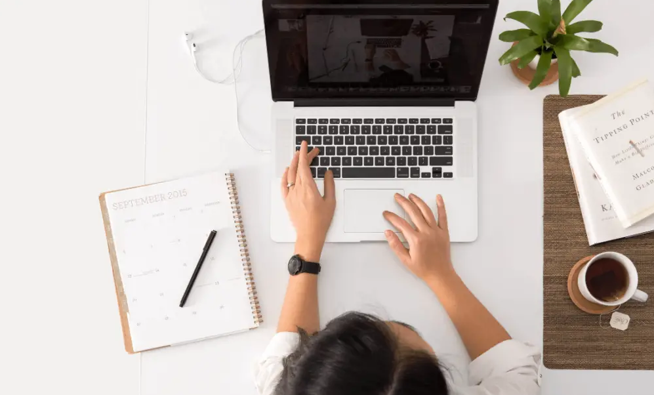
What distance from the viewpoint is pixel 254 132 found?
915 millimetres

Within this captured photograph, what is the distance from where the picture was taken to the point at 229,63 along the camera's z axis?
93 centimetres

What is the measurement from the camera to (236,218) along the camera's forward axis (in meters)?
0.89

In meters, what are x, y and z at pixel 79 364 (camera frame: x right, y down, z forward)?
(-0.45, 0.31, 0.89)

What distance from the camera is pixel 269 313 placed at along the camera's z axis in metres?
0.88

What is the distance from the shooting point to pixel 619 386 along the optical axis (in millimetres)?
837

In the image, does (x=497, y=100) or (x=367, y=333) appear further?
(x=497, y=100)

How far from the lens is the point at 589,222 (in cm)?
85

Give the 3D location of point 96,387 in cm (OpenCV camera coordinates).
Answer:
(-42, 35, 89)

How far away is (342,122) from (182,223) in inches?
13.5

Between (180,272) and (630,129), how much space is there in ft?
2.71

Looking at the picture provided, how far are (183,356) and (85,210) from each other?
33 cm

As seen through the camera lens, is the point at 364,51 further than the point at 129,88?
No

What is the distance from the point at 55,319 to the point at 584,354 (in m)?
0.95

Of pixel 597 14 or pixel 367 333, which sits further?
pixel 597 14

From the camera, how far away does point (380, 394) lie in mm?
639

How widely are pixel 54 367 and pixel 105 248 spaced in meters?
0.24

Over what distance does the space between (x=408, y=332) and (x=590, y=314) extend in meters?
0.33

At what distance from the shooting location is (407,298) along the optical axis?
865 mm

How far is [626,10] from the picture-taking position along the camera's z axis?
0.92m

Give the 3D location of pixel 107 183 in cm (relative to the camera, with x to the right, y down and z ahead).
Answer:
(-42, -3, 92)
